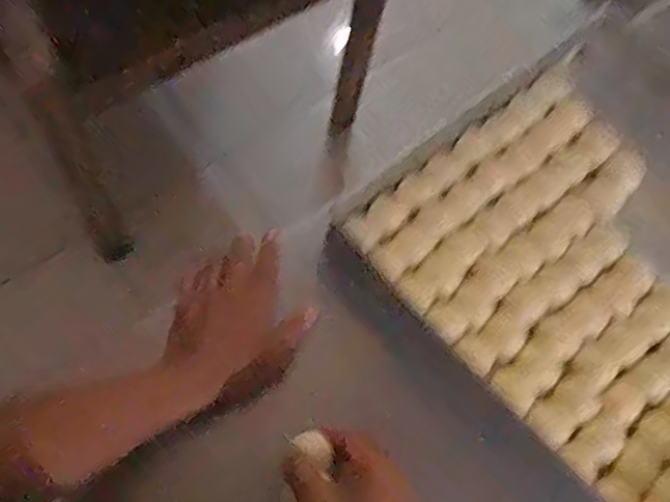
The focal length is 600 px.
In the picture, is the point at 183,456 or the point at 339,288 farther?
the point at 339,288

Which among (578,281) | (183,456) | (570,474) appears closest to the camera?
(183,456)

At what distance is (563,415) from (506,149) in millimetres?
285

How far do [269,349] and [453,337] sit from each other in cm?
17.4

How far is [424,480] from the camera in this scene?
521 mm

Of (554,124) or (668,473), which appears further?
(554,124)

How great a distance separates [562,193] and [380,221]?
0.20 meters

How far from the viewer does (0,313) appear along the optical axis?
386mm

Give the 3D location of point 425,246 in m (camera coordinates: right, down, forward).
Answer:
(0.087, -0.002, 0.612)

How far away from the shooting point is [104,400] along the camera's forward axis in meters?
0.45

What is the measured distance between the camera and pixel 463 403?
0.54 m

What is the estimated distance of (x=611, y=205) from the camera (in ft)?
2.21

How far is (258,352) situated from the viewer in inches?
20.72

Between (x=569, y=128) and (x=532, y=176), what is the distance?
78 mm

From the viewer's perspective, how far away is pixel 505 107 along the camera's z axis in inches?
27.74

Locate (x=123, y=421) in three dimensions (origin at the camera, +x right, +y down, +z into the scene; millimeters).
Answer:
(-168, 135, 454)

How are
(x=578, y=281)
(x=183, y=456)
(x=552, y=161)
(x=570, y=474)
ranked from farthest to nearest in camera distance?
(x=552, y=161) > (x=578, y=281) > (x=570, y=474) > (x=183, y=456)

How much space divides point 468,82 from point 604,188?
0.598ft

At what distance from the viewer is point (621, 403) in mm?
571

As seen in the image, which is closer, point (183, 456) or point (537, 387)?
point (183, 456)

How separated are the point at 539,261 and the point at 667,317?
129 mm

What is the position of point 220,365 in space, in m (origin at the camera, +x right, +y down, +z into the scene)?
(-0.100, 0.100, 0.509)

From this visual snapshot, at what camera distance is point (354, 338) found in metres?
0.56
